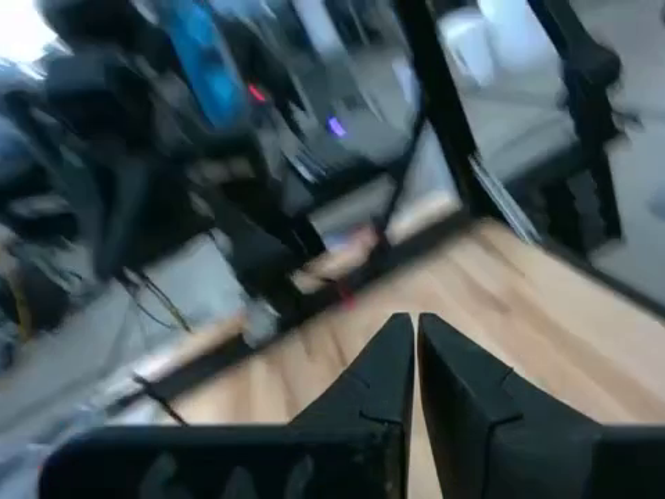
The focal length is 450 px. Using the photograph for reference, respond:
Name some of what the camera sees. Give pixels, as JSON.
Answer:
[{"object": "table", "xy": [414, 333]}]

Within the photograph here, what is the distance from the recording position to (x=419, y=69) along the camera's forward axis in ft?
2.028

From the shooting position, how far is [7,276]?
13.459ft

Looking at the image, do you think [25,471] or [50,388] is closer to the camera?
[25,471]

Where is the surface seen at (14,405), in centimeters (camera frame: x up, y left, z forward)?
(-106.7, 215.9, 323.9)

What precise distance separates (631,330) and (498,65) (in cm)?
449.1

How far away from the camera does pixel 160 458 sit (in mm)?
37

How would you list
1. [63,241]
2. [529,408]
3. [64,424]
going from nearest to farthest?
[529,408], [63,241], [64,424]

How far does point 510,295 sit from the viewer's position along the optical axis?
1.825 ft

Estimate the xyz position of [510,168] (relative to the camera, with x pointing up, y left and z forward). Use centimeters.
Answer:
(15.0, -33.1, 80.7)

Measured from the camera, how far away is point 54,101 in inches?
11.14

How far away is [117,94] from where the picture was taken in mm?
290

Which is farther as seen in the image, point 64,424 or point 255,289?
point 255,289

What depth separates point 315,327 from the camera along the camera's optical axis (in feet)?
2.335

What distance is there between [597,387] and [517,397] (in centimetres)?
41.7

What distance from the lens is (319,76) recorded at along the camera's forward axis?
343.8cm

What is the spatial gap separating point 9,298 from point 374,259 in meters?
4.441

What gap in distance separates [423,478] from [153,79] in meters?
0.404
